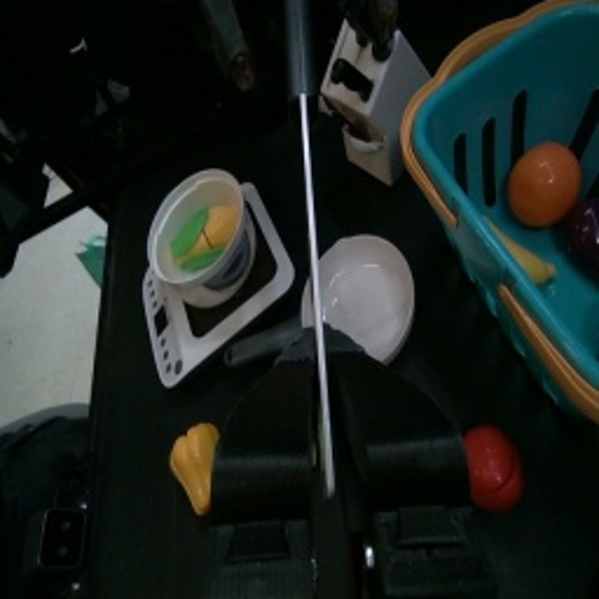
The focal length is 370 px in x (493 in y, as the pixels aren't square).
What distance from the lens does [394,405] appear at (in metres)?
0.086

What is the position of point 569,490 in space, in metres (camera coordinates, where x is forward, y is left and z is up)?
(0.268, -0.200, -0.105)

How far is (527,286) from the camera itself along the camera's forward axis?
8.67 inches

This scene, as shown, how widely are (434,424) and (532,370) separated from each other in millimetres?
273

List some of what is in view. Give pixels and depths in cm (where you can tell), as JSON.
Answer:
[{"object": "white bowl", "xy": [359, 293], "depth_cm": 39.1}, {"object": "knife", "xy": [312, 258]}]

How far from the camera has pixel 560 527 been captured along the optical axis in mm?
261

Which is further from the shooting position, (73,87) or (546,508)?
(73,87)

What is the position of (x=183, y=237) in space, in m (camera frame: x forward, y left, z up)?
(0.433, 0.136, 0.056)

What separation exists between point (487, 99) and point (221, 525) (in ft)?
1.155

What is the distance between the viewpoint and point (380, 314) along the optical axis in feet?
1.219

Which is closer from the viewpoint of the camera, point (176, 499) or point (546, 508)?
point (546, 508)

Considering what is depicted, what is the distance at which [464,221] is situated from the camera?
0.255m

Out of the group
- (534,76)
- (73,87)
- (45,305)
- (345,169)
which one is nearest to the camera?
(534,76)

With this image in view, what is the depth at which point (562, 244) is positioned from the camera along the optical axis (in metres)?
0.348

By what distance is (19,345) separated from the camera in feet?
5.463

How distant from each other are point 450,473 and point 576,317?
0.328 metres

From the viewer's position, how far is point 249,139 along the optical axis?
0.605 meters

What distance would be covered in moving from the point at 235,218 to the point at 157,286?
13.5 centimetres
